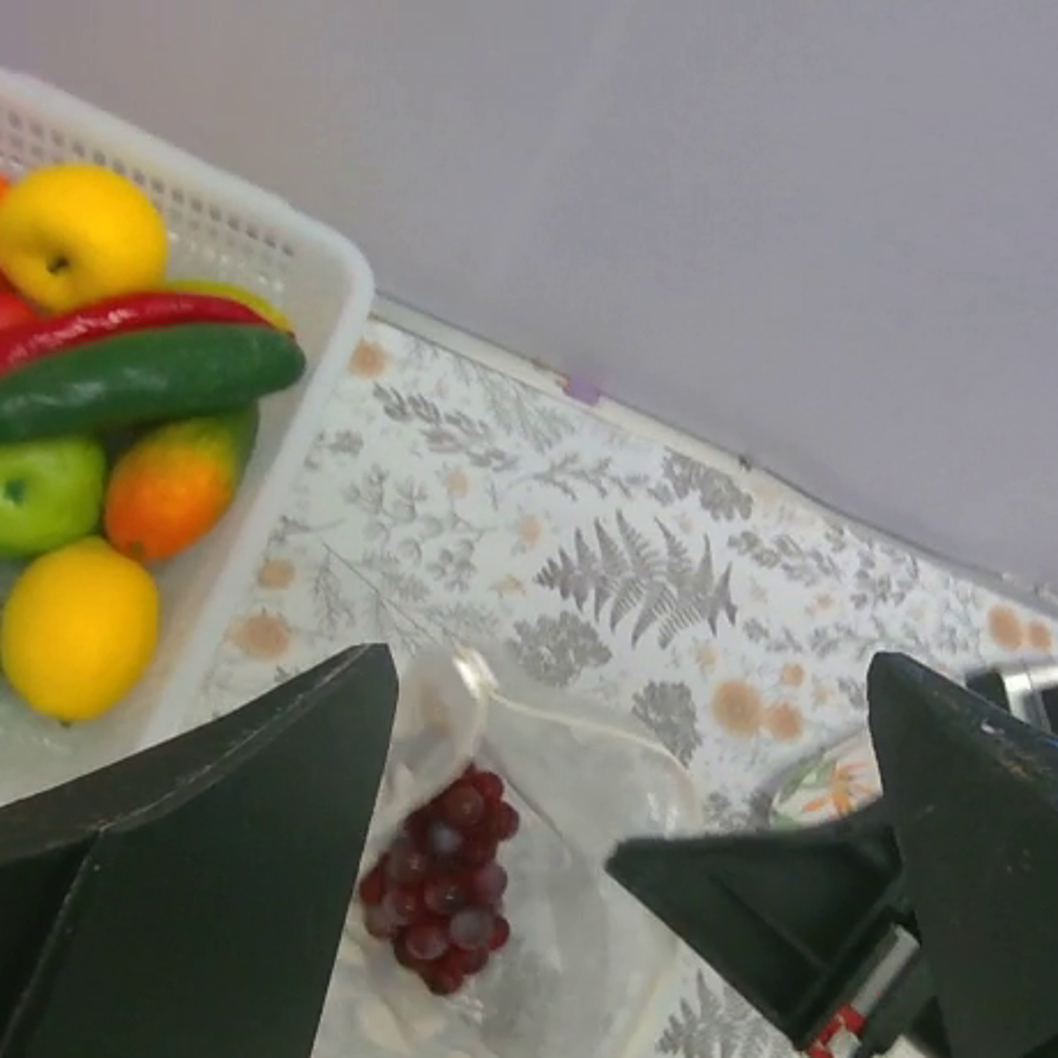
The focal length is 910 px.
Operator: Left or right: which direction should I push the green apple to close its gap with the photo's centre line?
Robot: Right.
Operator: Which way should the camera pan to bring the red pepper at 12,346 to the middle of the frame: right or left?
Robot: Left.
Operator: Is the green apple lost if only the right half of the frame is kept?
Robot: Yes.
